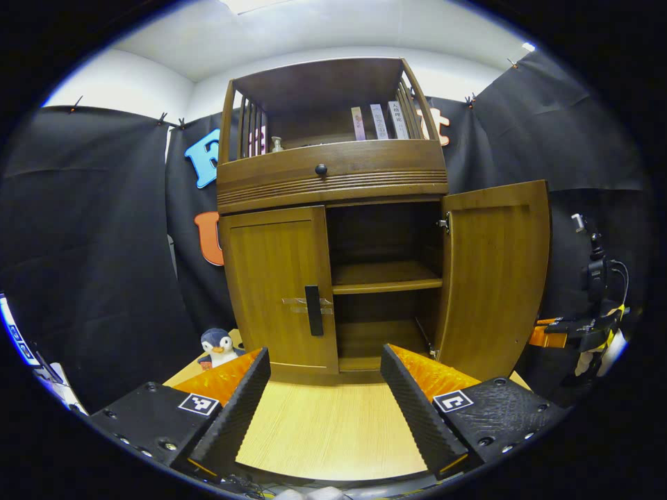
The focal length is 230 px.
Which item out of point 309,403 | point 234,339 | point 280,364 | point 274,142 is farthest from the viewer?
point 234,339

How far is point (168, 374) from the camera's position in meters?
0.702

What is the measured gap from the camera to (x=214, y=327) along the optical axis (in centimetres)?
100.4

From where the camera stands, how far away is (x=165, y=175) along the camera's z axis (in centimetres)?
86.3

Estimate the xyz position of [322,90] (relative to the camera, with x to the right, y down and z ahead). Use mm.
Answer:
(-36, -639, 592)

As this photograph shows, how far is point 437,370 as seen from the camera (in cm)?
9.5

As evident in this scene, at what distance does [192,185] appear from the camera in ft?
3.022

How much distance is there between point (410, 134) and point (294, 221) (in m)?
0.496

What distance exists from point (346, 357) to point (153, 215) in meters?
1.083

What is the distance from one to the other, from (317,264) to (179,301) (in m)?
0.885

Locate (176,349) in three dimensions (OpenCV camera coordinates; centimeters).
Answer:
(-78.5, 56.7, 80.4)

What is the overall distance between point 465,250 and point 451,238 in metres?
0.047

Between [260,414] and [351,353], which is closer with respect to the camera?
[260,414]

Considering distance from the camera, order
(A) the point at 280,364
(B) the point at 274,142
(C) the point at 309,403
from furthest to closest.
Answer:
(B) the point at 274,142
(A) the point at 280,364
(C) the point at 309,403

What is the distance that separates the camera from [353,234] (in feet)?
2.608

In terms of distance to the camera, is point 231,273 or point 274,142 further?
point 274,142

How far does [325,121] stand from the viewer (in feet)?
2.448

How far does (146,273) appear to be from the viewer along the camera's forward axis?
747mm

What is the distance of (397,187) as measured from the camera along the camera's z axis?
432 mm

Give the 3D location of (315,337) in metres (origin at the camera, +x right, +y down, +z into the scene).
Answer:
(-0.045, 0.247, 0.510)

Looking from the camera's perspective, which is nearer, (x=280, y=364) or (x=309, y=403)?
(x=309, y=403)

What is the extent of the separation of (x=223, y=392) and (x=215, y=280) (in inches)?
40.86

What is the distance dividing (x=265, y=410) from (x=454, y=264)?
62.5 centimetres
